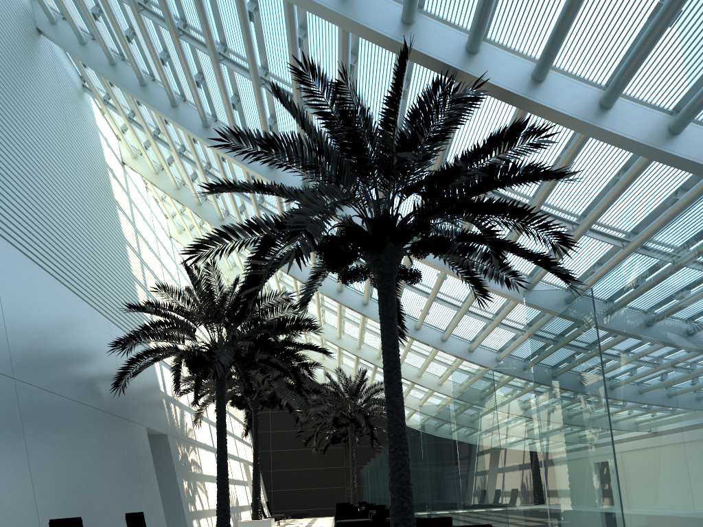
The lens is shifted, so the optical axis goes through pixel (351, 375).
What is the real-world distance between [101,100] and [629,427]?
737 inches

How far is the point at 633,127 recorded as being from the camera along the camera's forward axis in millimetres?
7860

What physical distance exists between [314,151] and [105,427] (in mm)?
7893

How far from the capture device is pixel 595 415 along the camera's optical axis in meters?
4.21

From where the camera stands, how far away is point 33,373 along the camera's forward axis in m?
9.59

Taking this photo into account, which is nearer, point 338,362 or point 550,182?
point 550,182

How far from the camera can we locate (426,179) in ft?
25.9

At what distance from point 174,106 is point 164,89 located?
1.81ft

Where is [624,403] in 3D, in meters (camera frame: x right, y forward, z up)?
(1.81, 3.98, -0.19)

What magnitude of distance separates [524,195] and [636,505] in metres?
8.41

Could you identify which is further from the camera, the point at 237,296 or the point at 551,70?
the point at 237,296

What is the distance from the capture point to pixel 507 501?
6805 mm

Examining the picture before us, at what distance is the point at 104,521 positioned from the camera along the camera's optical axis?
10.8 m

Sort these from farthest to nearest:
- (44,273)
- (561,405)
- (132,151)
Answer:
(132,151)
(44,273)
(561,405)

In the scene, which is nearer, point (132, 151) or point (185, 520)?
point (185, 520)

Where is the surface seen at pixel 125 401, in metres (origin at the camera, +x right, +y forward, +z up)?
(-5.27, 13.94, -0.63)

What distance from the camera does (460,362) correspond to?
70.2 ft

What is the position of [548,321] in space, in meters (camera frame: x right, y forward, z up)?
(1.43, 4.33, 0.39)

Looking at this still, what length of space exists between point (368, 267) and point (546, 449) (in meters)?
5.09

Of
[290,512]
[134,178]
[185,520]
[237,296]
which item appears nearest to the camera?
[237,296]

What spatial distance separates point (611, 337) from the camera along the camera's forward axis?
4.12m

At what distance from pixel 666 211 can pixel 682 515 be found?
25.3 ft

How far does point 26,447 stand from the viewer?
8.72 meters
